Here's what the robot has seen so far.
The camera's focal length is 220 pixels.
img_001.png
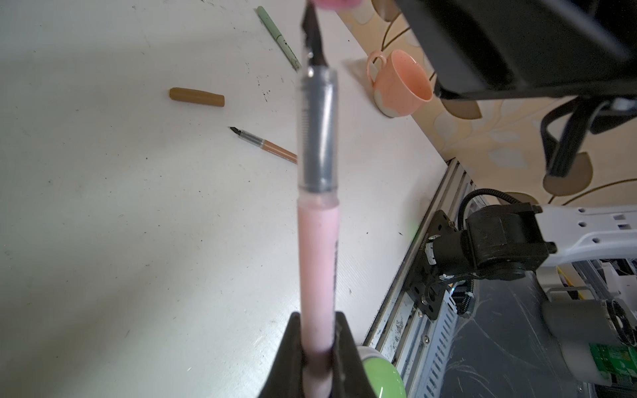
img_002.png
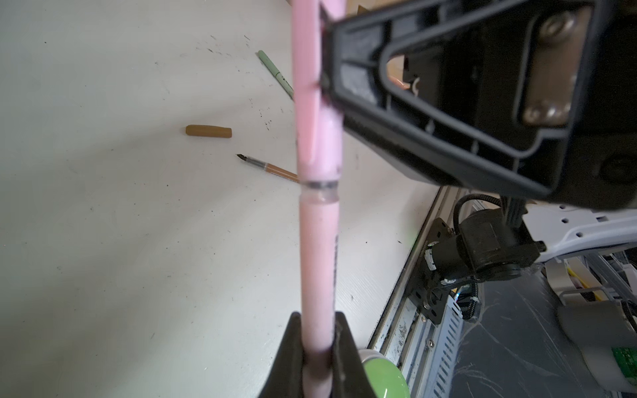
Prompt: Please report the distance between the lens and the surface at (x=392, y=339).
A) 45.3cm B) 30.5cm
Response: B

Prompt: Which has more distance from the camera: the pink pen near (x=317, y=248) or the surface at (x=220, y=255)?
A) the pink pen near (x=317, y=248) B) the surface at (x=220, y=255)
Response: B

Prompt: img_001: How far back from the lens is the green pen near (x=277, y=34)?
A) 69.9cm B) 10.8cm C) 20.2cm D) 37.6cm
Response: D

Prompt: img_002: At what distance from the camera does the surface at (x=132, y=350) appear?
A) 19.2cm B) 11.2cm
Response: A

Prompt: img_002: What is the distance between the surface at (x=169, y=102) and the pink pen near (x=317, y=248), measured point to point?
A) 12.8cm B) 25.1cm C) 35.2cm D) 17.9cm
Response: C

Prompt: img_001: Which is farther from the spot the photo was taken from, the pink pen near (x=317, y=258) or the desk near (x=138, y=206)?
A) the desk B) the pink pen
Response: A

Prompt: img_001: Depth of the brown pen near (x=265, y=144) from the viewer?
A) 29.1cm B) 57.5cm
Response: A

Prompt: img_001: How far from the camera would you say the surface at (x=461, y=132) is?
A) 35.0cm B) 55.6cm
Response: B

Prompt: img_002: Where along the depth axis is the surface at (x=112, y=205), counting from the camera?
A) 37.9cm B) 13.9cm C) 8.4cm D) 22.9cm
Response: D

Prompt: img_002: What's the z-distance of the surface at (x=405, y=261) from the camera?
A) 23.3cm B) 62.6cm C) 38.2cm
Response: C

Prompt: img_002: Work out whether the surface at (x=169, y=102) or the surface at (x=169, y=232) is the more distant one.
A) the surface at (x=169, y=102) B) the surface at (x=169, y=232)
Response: A

